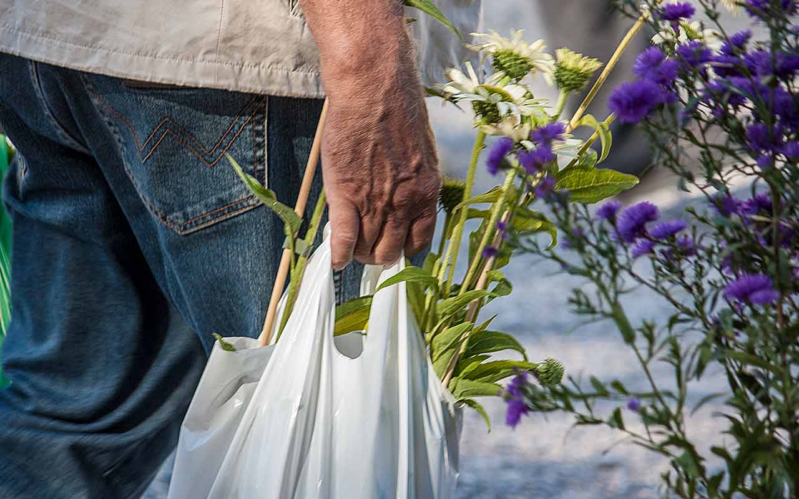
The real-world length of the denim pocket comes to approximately 18.1 centimeters.
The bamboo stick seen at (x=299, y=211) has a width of 0.8 centimeters.
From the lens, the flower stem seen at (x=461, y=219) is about 118.2 centimeters away.
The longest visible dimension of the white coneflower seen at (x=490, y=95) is 8.2 centimeters.
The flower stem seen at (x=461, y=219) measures 0.7 centimeters across.
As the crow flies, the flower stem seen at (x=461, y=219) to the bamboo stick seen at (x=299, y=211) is 15.2 centimeters.
